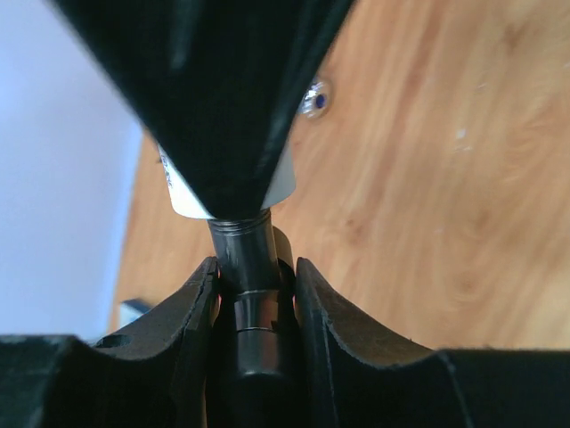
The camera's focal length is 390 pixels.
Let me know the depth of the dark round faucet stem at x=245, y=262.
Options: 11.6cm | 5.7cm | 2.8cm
11.6cm
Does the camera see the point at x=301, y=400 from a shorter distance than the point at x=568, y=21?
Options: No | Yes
Yes
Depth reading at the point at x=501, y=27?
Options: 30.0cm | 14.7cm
30.0cm
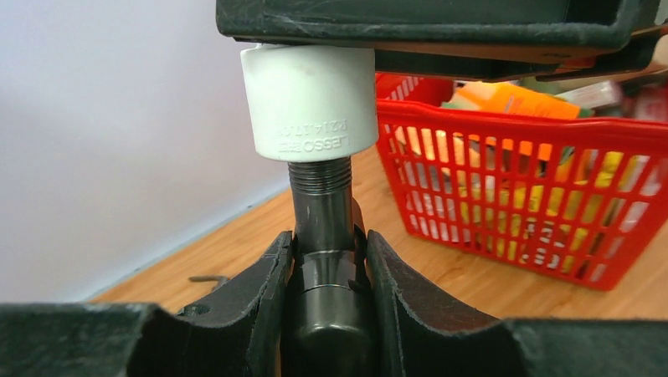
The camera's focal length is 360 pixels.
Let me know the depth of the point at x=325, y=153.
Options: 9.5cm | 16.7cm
9.5cm
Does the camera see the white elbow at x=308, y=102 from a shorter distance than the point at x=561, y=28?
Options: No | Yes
No
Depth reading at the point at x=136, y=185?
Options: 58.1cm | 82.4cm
58.1cm
